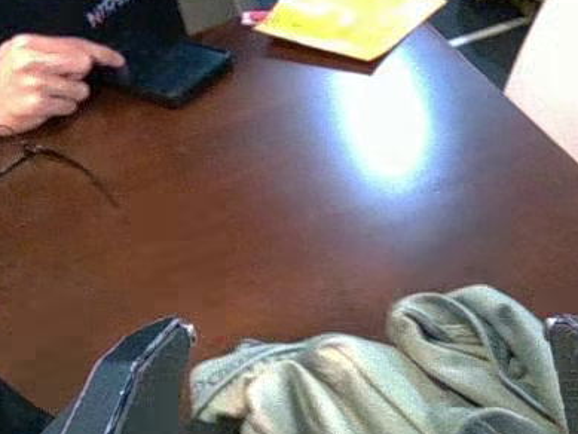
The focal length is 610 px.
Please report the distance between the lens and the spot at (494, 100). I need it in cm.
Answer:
Around 46.7 cm.
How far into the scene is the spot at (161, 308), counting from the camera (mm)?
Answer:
Around 385 mm.
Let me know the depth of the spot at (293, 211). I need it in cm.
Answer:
Around 42.7 cm.
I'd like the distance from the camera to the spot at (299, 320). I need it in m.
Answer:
Around 0.354 m.
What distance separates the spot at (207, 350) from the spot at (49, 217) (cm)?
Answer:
Around 20.3 cm.
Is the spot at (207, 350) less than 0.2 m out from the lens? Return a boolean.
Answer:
False
